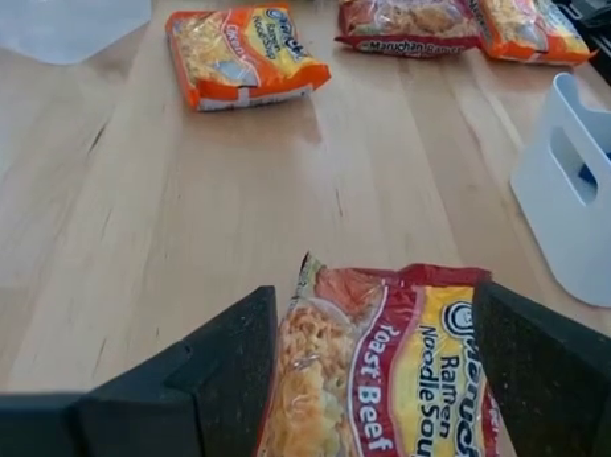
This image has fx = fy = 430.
In the approach direction, what's the distance between the fingertips and the red roast-beef packet seen at column 385, row 370?
approx. 0.054 meters
Looking at the wrist feed, should the fingers be moved up or down to point at the red roast-beef packet seen at column 385, row 370?
down
I need to center on the red roast-beef packet seen at column 385, row 370. Shift left or right?
right
